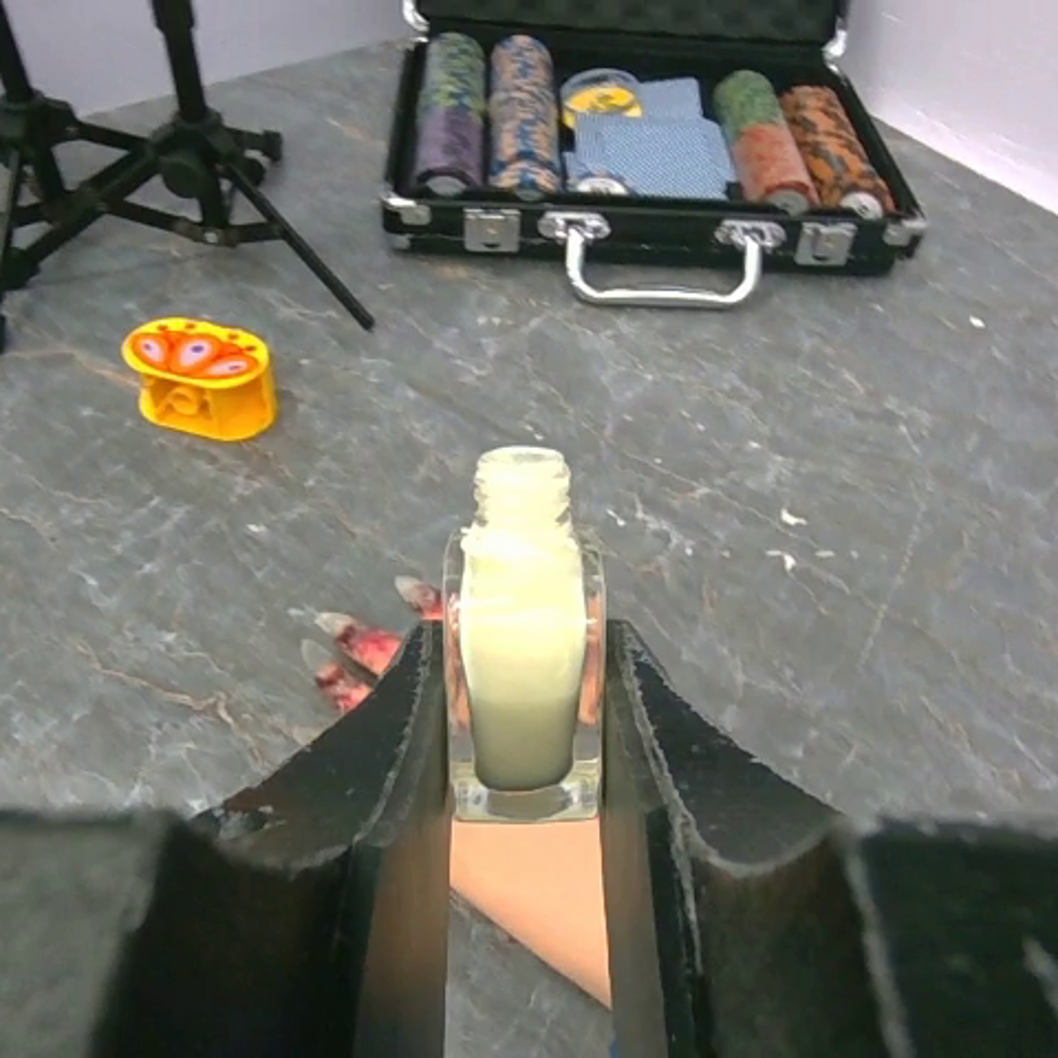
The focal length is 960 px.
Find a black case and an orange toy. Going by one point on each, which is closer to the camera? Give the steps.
Black case: at (816, 247), depth: about 51.4 cm
Orange toy: at (199, 362), depth: about 40.7 cm
Depths: 40.7 < 51.4
Closer: orange toy
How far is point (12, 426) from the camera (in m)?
0.418
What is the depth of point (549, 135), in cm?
54.0
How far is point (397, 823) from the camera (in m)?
0.078
